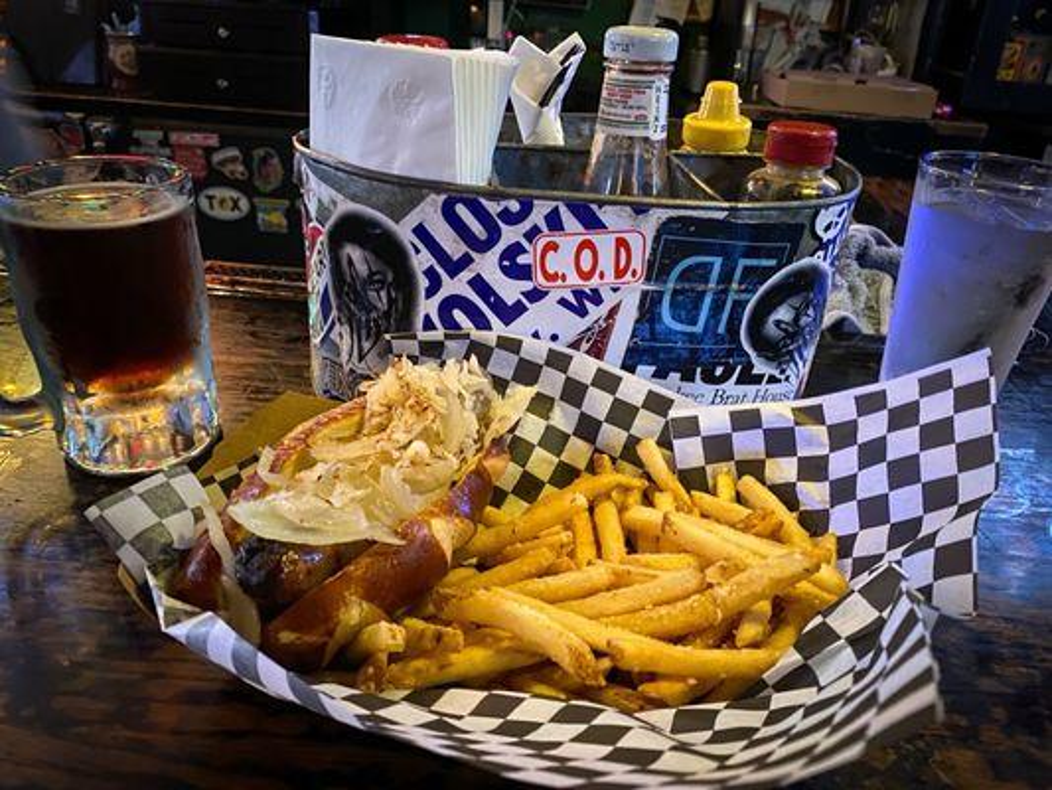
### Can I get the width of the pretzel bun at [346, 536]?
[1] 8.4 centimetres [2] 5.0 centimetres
1

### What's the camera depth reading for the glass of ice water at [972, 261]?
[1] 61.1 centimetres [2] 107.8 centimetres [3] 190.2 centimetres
1

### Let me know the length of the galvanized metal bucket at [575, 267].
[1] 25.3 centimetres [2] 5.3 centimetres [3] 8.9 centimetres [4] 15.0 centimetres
1

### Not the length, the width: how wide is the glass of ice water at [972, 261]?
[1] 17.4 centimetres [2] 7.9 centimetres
2

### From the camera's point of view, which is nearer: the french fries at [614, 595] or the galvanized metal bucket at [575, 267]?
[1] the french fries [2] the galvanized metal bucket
1

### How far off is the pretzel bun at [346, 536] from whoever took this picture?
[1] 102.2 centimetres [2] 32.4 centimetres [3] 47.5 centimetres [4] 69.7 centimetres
3

